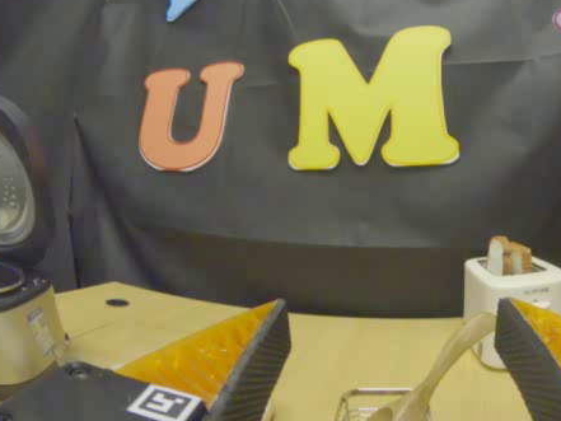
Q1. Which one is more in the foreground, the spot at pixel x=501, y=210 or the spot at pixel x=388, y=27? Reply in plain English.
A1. That's the spot at pixel x=501, y=210.

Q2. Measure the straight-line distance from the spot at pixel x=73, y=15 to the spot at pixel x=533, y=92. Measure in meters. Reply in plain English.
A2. Estimated: 1.411 m.

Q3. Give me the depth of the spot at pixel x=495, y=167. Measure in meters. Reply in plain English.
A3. I'd say 0.658 m.

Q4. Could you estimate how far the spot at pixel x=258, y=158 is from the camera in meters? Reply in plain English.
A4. I'd estimate 0.919 m.

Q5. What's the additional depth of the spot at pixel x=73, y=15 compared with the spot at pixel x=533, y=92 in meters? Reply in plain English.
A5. My estimate is 0.560 m.

